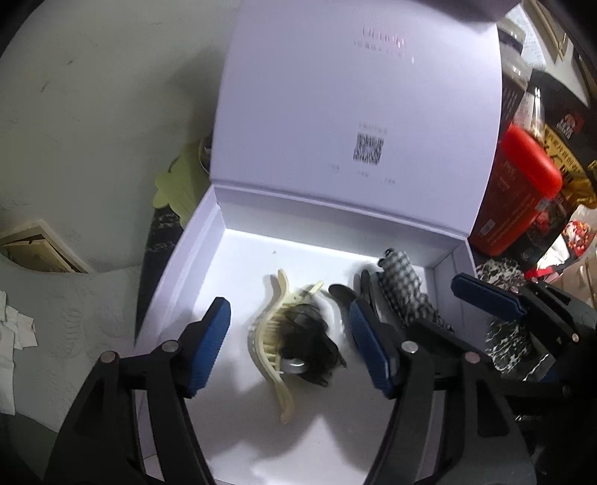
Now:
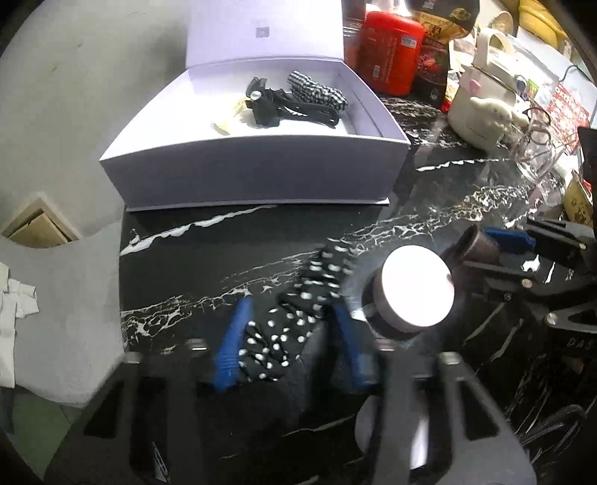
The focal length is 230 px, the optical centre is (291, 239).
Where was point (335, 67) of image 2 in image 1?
[453, 245]
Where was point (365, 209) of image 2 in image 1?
out of view
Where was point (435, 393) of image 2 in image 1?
on the gripper
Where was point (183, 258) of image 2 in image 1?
out of view
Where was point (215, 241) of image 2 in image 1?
out of view
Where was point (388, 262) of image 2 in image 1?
out of view
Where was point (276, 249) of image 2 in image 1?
out of view
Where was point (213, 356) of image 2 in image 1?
on the gripper
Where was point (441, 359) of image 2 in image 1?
on the gripper
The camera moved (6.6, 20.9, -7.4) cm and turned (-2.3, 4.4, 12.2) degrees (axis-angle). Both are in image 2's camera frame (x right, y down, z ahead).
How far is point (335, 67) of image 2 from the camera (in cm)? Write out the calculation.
Same point in image 1: (453, 245)
Lens distortion: too large to triangulate
Depth by eye ≈ 25.0 cm
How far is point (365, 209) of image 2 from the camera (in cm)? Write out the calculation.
Same point in image 1: out of view, so can't triangulate
Depth by eye ≈ 16.9 cm
